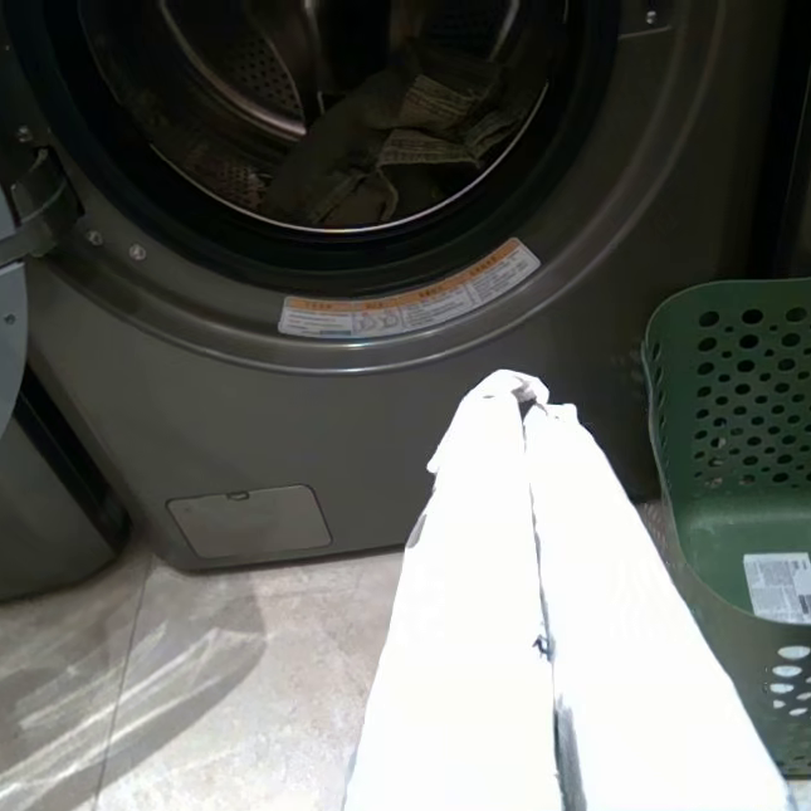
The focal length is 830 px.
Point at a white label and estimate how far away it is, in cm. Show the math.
Position in the image: (330, 318)
Opposite edges: (282, 331), (540, 264)
Apparent size = √((540 - 282)² + (331 - 264)²) = 267 px
True size ≈ 23.9 cm
Depth = focal length · true size / apparent size = 830 · 23.9 / 267 = 74.3 cm
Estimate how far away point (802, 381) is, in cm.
80.2
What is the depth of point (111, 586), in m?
0.980
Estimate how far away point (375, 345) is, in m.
0.752
